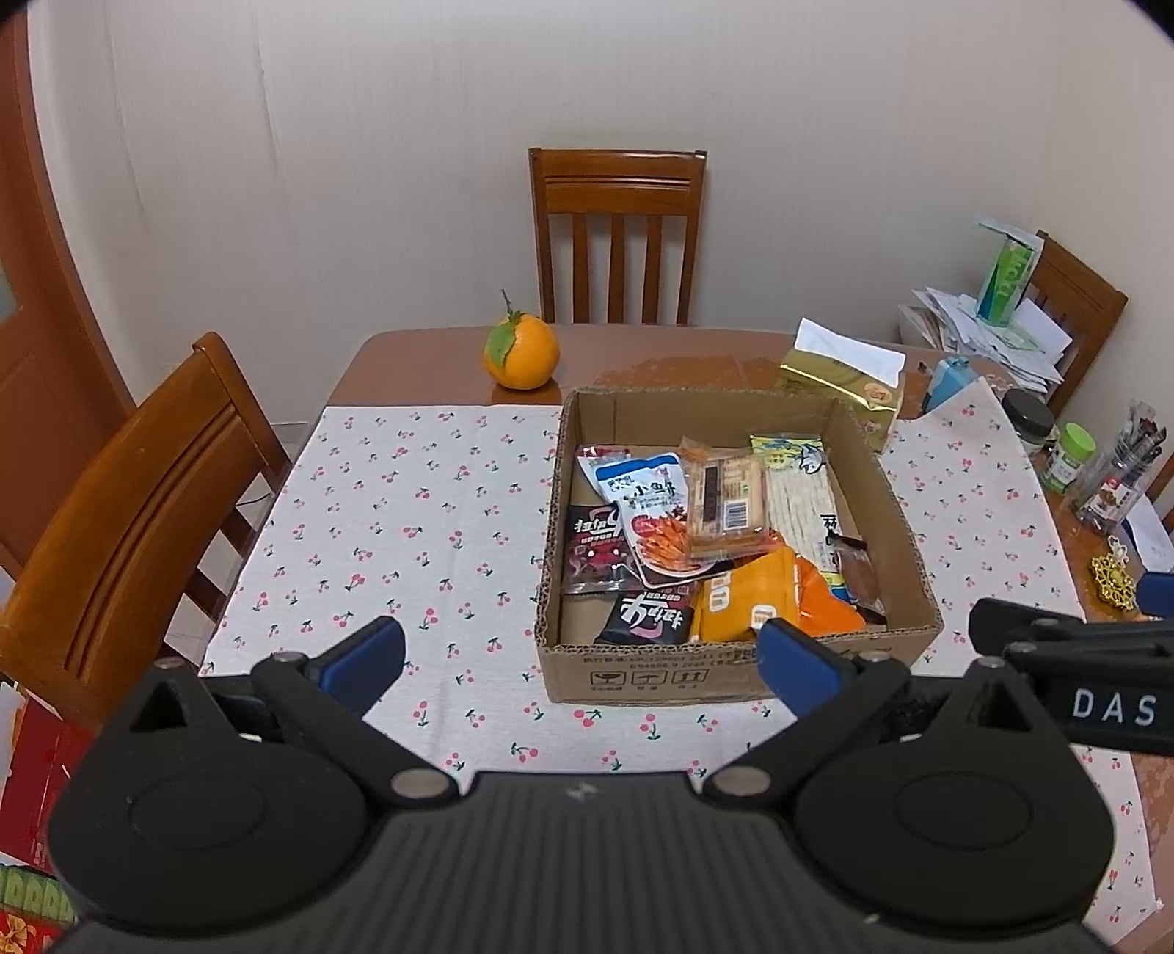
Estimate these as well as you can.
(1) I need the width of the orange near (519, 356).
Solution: 0.078 m.
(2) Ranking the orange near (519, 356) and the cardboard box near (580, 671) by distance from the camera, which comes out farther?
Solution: The orange.
